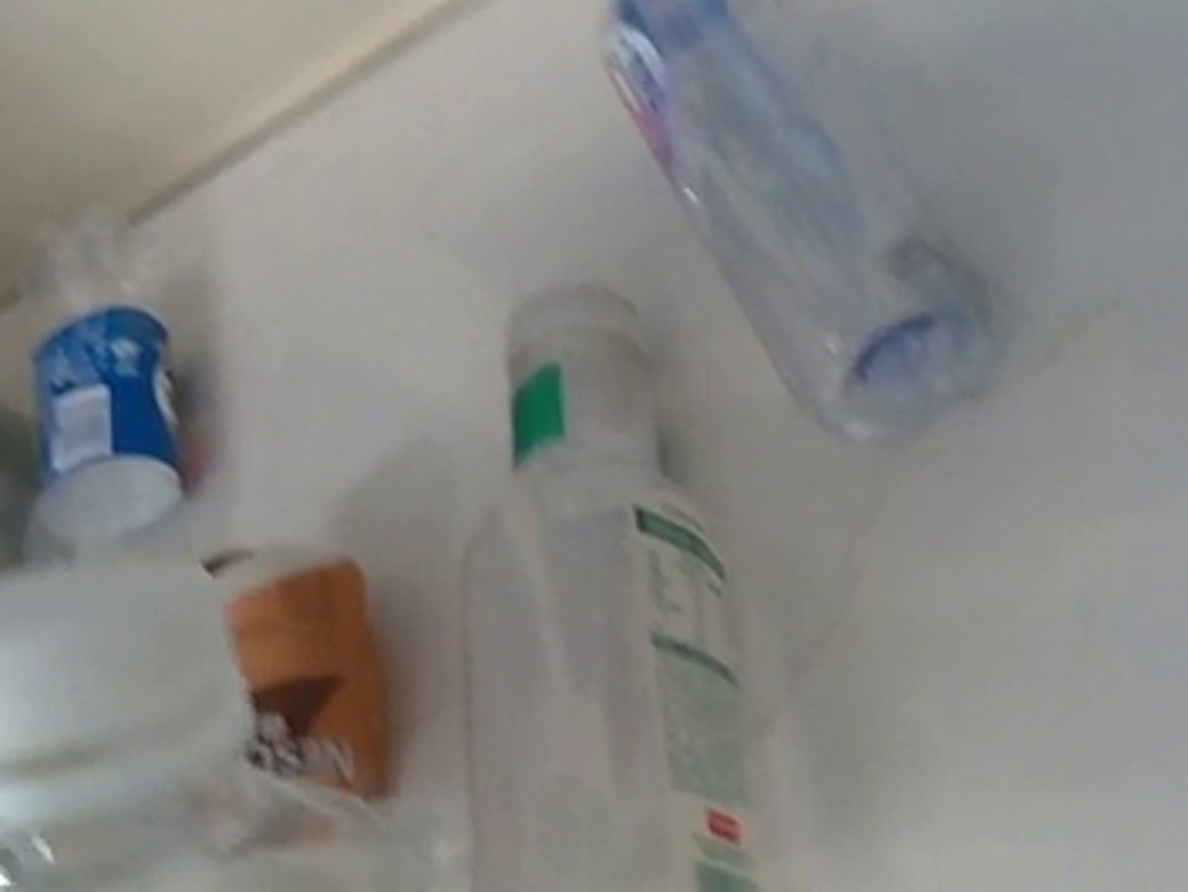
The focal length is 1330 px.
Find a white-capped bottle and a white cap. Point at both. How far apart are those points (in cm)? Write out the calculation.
White-capped bottle: at (614, 792), depth: about 29.6 cm
White cap: at (68, 691), depth: about 13.7 cm
Difference in the image plane: about 6.8 cm
Depth difference = 29.6 - 13.7 = 15.9 cm
Total distance = sqrt(difference in the image plane^2 + depth difference^2) = sqrt(6.8^2 + 15.9^2) = 17.3 cm
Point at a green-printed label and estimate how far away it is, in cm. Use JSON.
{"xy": [540, 402], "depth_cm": 36.2}
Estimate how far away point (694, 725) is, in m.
0.307
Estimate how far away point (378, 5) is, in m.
0.551
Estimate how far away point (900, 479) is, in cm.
34.0
